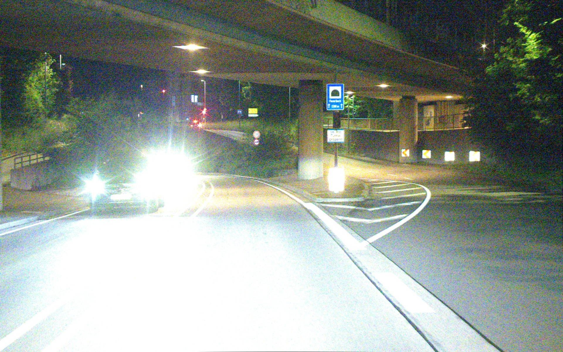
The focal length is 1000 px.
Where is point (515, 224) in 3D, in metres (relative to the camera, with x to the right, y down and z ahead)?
(4.89, 1.07, 20.84)

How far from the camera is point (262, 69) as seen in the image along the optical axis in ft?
154

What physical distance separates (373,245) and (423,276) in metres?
4.00

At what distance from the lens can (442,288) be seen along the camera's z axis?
1127 cm

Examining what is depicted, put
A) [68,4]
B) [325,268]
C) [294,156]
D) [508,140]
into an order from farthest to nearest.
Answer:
[294,156] → [508,140] → [68,4] → [325,268]

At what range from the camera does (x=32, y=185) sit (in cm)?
3751

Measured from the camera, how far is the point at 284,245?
16.6 m

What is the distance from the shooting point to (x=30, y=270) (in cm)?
1336

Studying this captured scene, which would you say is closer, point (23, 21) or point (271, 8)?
point (23, 21)

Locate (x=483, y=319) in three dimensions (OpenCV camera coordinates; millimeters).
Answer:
(1869, 1343, 9215)

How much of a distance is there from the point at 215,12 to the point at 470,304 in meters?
22.4

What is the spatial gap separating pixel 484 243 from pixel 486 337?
8.56 meters

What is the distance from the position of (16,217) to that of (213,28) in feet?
34.6

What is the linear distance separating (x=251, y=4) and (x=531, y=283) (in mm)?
20967

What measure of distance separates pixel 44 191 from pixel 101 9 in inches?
505

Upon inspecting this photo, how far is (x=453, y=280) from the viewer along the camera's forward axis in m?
11.9

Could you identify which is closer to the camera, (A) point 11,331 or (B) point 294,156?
(A) point 11,331

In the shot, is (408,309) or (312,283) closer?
(408,309)

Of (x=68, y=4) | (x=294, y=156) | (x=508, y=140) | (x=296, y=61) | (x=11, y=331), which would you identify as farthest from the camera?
(x=294, y=156)

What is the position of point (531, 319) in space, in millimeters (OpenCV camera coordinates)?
(2321, 1343, 9258)

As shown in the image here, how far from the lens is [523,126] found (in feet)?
142

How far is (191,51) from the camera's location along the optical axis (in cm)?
3673

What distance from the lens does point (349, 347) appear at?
7.98 metres
